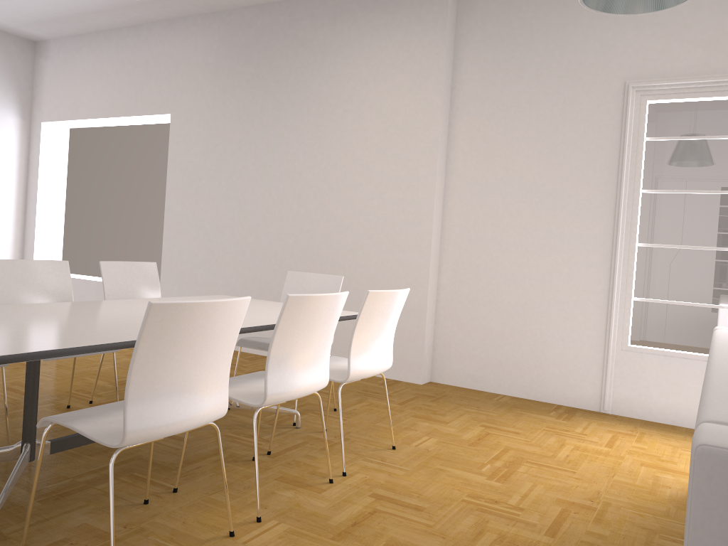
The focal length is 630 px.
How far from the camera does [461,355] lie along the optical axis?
540 cm

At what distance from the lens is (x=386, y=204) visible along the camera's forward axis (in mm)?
5577

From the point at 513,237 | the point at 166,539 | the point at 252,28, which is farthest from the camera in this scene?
the point at 252,28

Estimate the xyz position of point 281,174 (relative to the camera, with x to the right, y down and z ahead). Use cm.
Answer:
(-81, -83, 616)

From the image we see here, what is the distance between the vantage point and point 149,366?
79.3 inches

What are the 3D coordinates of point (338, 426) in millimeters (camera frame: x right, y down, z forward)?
(-159, 1050, 3962)

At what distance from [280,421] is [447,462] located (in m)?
1.14

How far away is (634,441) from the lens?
4080 mm

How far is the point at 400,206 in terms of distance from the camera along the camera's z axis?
551 centimetres

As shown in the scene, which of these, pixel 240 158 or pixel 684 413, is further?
pixel 240 158

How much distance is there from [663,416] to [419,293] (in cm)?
207

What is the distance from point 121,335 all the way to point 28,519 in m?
0.70

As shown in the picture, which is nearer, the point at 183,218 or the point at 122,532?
the point at 122,532

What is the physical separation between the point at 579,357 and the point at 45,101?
710cm

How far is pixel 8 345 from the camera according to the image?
7.03 ft

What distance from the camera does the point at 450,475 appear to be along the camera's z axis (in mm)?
3235

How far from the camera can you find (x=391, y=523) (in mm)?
2618

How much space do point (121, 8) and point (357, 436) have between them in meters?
5.39

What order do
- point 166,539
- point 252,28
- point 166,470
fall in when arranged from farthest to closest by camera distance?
point 252,28
point 166,470
point 166,539

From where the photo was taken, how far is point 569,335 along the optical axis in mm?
4951

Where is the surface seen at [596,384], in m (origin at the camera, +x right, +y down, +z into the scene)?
(1.79, 0.96, 4.85)

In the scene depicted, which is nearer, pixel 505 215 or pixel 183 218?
pixel 505 215

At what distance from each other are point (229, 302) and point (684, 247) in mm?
3712
